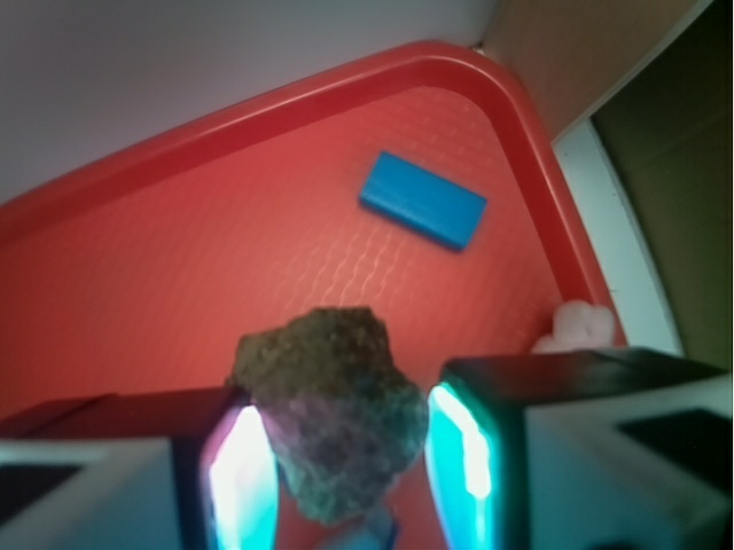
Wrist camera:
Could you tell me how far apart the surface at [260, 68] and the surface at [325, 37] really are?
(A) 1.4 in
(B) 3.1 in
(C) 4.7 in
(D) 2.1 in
A
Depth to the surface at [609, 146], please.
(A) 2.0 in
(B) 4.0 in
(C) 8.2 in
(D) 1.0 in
C
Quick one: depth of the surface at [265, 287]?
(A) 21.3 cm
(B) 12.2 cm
A
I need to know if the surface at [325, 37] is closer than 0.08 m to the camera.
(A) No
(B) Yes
A
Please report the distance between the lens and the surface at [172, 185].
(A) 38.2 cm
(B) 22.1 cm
B
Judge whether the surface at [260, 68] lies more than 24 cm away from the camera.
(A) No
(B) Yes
A
